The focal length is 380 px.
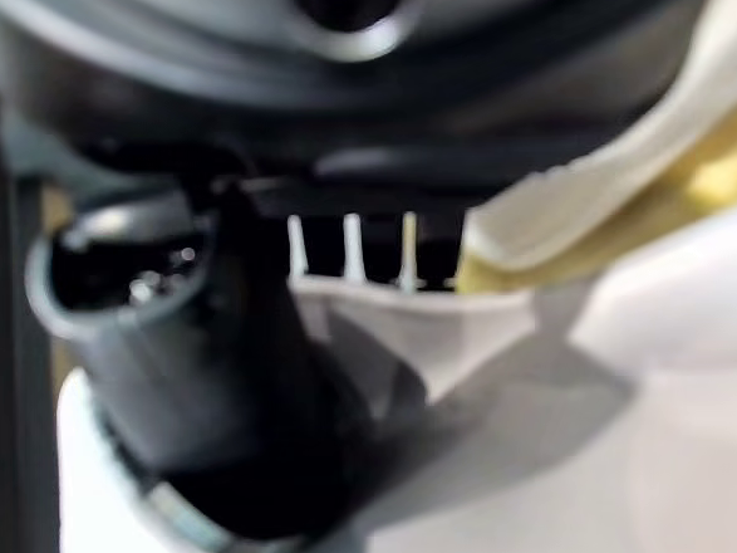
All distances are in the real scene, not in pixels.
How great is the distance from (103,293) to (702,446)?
0.135m

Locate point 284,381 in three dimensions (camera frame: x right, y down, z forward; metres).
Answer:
(-0.015, 0.020, 0.070)

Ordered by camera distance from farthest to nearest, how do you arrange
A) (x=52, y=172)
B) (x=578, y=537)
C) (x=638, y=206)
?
(x=638, y=206) → (x=578, y=537) → (x=52, y=172)

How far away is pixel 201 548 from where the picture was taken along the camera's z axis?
0.072 meters

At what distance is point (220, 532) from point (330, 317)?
2.08 inches

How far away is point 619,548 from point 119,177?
11.6cm

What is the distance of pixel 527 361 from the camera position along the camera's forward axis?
116 millimetres

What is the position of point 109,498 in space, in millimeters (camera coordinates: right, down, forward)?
(-47, 40, 68)

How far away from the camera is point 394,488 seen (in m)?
0.095

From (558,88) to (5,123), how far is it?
0.222ft

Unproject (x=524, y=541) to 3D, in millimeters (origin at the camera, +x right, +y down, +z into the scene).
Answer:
(35, 58, 81)

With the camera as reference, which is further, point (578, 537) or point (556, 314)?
point (556, 314)

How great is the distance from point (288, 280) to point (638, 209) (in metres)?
0.195

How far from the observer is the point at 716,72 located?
0.425 feet

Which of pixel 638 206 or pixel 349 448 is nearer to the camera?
pixel 349 448

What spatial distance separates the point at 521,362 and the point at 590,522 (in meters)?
0.044

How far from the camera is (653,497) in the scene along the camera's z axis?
0.279 ft

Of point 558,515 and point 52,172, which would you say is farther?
point 558,515

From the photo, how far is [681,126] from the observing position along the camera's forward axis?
5.72 inches

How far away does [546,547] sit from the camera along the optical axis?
0.259 ft

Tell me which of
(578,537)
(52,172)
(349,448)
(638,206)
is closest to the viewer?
(52,172)

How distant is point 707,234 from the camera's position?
115 mm

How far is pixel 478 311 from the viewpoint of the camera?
114 millimetres
